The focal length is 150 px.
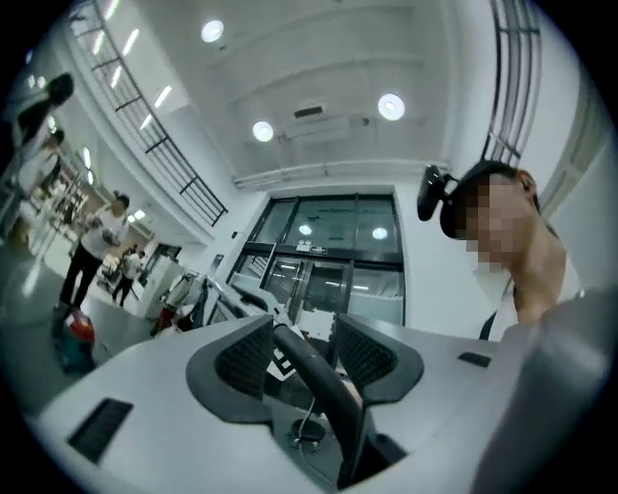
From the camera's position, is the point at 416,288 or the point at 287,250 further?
the point at 287,250

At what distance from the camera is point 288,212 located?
404.1 cm

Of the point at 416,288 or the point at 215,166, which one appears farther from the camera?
the point at 215,166

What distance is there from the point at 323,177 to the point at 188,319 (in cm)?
440.1

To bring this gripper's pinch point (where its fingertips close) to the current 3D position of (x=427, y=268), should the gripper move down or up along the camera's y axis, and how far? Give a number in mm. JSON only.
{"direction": "down", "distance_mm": 318}

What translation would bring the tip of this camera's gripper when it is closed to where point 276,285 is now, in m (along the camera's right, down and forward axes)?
(-0.590, 0.733, 2.656)

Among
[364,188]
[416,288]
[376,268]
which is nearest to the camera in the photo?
[416,288]

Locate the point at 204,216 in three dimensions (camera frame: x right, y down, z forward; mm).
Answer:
(-2819, -780, 3535)

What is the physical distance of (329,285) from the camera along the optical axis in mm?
2490

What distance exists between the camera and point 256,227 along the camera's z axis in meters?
3.884

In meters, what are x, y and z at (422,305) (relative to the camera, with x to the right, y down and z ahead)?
(1.616, 0.847, 1.648)

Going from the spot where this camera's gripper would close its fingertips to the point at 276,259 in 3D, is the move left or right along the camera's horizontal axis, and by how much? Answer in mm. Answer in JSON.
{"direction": "left", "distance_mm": 652}

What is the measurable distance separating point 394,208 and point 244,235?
146.84 inches

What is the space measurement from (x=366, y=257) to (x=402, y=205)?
1368mm

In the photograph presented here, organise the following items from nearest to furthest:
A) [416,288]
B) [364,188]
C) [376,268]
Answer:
[416,288] → [376,268] → [364,188]

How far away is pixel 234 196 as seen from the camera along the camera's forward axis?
4487 millimetres

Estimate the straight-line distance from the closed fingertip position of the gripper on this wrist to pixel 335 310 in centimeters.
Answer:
238.6

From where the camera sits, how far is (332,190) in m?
3.679

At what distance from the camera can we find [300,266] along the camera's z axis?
2.835 m

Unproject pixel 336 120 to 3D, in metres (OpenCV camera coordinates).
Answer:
(0.694, -2.900, 2.760)

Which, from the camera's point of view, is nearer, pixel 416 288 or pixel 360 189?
pixel 416 288

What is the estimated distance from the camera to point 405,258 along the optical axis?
2247mm

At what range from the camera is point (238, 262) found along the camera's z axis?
336.3 centimetres

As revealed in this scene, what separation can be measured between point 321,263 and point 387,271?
1.240m

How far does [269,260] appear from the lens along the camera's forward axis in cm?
302.8

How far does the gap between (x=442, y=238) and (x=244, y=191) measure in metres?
5.446

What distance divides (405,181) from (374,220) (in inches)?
50.49
